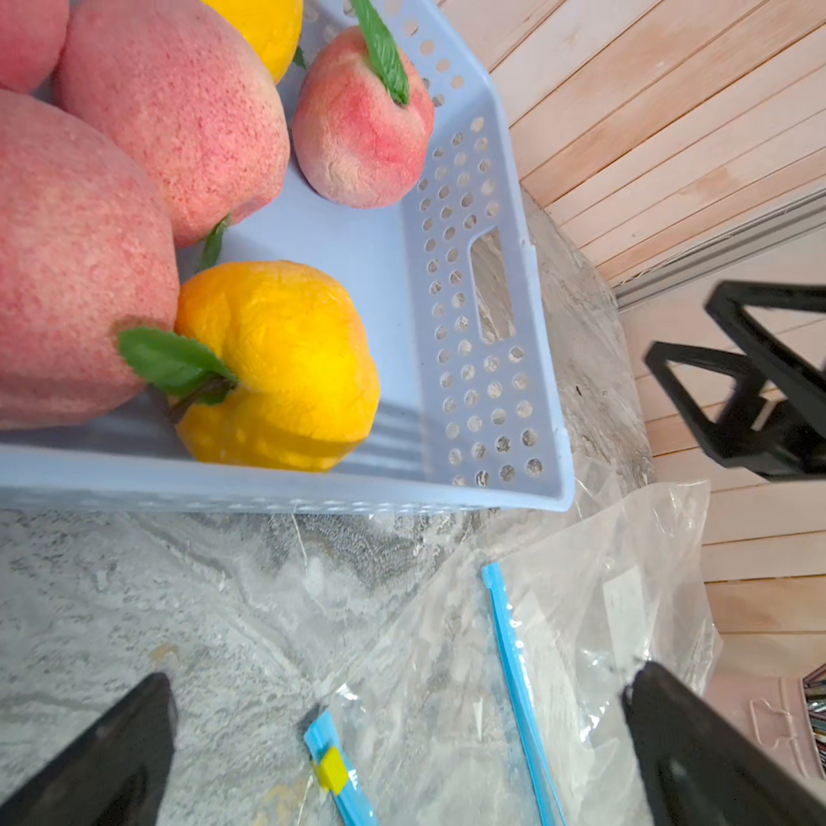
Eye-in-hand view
If your gaze crosses the photo side to side and lands on the green leaf seen at (170, 359) later than the orange-red fruit seen at (9, 248), which edge is it heading toward, right or left?
right
If the picture were gradually cropped from its left side, which of the green leaf seen at (170, 359) or the orange-red fruit seen at (9, 248) would survive longer?
the green leaf
